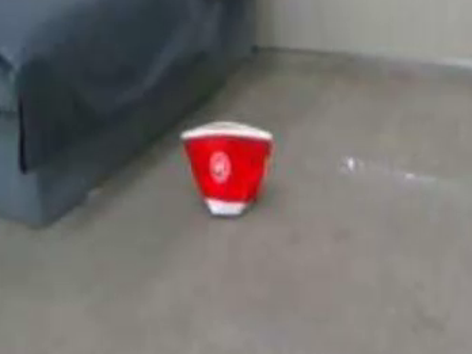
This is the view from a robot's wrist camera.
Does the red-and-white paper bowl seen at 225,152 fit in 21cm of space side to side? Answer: yes
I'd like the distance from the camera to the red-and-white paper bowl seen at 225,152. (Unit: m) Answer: about 1.075m
